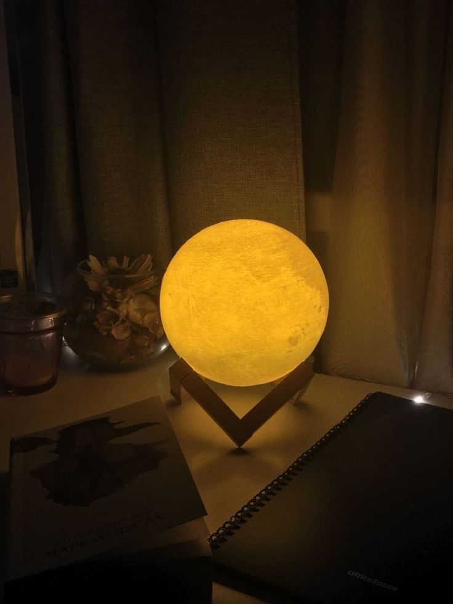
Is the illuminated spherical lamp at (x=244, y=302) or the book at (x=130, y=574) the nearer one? book
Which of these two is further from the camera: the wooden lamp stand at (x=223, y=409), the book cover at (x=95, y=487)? wooden lamp stand
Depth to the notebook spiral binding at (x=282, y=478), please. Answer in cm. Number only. 82.4
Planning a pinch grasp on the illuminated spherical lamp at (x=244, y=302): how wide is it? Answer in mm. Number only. 144
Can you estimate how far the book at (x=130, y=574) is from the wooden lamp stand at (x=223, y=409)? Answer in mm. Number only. 239
